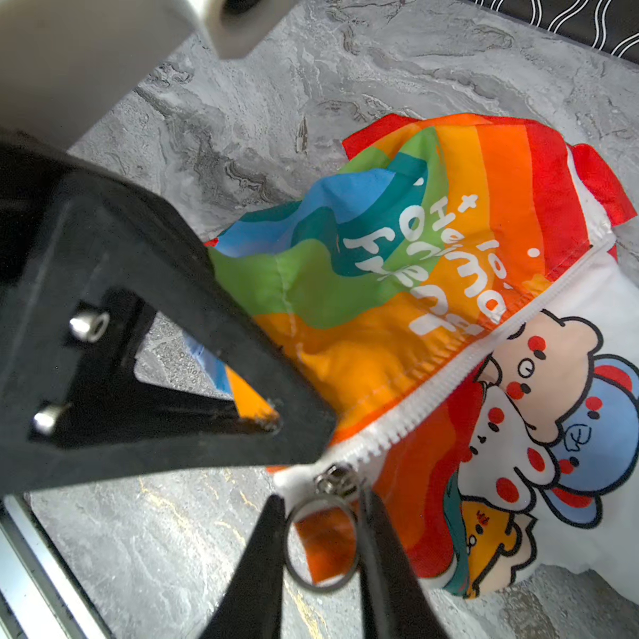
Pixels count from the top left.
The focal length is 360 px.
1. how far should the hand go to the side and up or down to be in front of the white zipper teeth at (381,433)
Right 18 mm, up 11 mm.
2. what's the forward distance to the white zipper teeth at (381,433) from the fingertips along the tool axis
16 mm.
